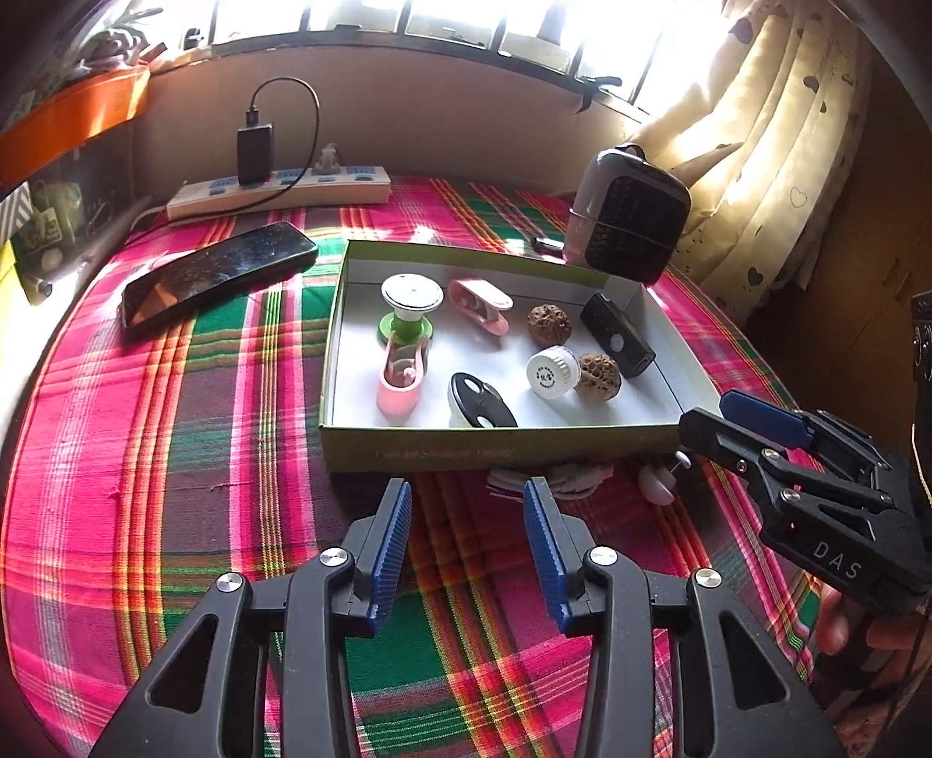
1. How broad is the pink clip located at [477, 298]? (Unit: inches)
The real width of the pink clip located at [477, 298] is roughly 1.1 inches.
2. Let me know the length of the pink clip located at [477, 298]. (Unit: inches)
The overall length of the pink clip located at [477, 298] works out to 1.7 inches.
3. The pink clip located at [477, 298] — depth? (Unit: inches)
The photo places the pink clip located at [477, 298] at a depth of 9.0 inches.
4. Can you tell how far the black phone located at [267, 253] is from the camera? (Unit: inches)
The black phone located at [267, 253] appears at a camera distance of 8.9 inches.
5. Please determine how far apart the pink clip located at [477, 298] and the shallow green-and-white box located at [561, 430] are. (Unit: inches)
The direct distance between the pink clip located at [477, 298] and the shallow green-and-white box located at [561, 430] works out to 4.6 inches.
